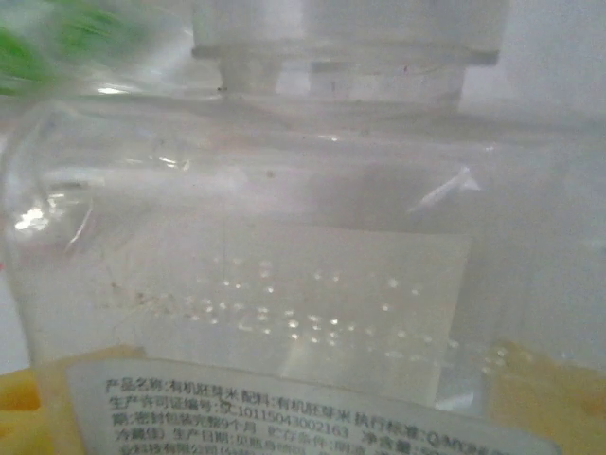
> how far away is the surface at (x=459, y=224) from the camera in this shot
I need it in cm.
15.7 cm
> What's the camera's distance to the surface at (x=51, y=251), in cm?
20.1 cm
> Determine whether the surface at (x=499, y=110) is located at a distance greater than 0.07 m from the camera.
yes
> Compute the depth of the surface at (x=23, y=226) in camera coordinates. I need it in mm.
203 mm
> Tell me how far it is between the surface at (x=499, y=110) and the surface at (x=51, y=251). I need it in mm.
229 mm
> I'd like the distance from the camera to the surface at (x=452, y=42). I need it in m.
0.146 m
